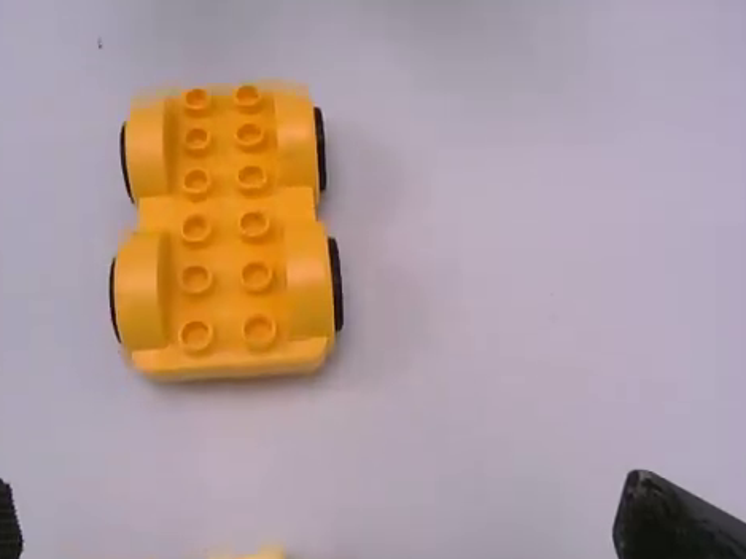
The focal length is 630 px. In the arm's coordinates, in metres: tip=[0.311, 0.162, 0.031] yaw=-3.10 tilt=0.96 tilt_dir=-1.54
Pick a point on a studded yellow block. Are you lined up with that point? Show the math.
Studded yellow block: at (225, 277)
Where the gripper would land if it went straight down: (313, 557)
Error right in the image ≈ -0.023 m
Error up in the image ≈ 0.068 m
Image right, in the arm's axes = (cos(yaw), sin(yaw)) = (cos(-3.10), sin(-3.10)) = (-0.999, -0.042)
Image up, in the arm's axes = (-sin(yaw), cos(yaw)) = (0.042, -0.999)
Move = error right × image right + error up × image up = -0.023 × (-0.999, -0.042) + 0.068 × (0.042, -0.999) = (0.026, -0.067) m
New position = tip + move = (0.311, 0.162) + (0.026, -0.067) = (0.337, 0.095) m
Length of the move = √(0.026² + (-0.067)²) = 0.072 m
Lined up (within 0.02 m)? 0.072 ≥ 0.02, so no
